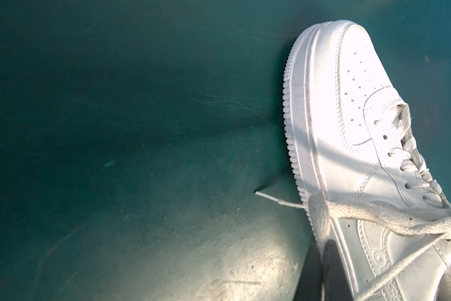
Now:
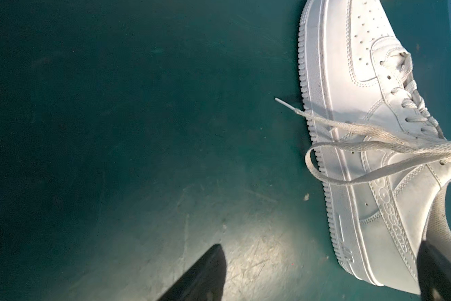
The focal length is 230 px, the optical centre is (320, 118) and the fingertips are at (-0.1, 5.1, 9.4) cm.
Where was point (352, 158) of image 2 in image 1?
[349, 231]
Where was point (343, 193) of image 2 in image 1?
[341, 265]
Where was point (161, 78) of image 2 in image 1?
[115, 192]
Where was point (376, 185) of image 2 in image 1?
[375, 263]
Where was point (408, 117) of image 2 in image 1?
[408, 182]
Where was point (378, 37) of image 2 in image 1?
[371, 92]
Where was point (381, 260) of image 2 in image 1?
out of view
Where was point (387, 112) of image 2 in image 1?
[385, 178]
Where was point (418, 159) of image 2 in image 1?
[420, 239]
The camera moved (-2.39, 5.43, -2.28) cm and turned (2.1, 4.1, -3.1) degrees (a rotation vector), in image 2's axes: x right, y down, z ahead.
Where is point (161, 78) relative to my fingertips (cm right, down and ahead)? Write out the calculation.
In image 1: (115, 192)
Lens distortion: small
With the camera's turn undone = (115, 192) rotated by (-2.1, -4.1, 3.1) degrees = (76, 194)
Shift in y = 194 - 78 = 116 px
Pixels from centre = 194 - 118 = 76 px
Depth = (focal length · move down - pixels from centre · move ahead) / shift = (230 · 5.43 - 76 · (-2.28)) / 116 = (1248.9 - (-173.28)) / 116 = 1422.18 / 116 = 12.3 cm
Right of the camera = (x - centre x) · depth / focal length = (161 - 320) · 12.3 / 230 = -8.5 cm
Down from the camera = (y - centre y) · depth / focal length = (78 - 118) · 12.3 / 230 = -2.1 cm
From the fingertips = (right, down, depth) - fingertips = (-8.5, -2.1, 12.3) - (-0.1, 5.1, 9.4) = (-8.4, -7.2, 2.9) cm
Between the fingers? no
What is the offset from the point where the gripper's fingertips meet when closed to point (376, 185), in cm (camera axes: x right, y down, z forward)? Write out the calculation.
In image 1: (375, 263)
Lens distortion: small
With the camera's turn undone = (375, 263) rotated by (-2.1, -4.1, 3.1) degrees = (351, 275)
Shift in y = 275 - 185 = 90 px
Pixels from centre = 275 - 118 = 157 px
Depth = (focal length · move down - pixels from centre · move ahead) / shift = (230 · 5.43 - 157 · (-2.28)) / 90 = (1248.9 - (-357.96)) / 90 = 1606.86 / 90 = 17.9 cm
Right of the camera ≈ 4.4 cm
Down from the camera ≈ 4.8 cm
From the fingertips = (right, down, depth) - fingertips = (4.4, 4.8, 17.9) - (-0.1, 5.1, 9.4) = (4.5, -0.3, 8.5) cm
Between the fingers? no
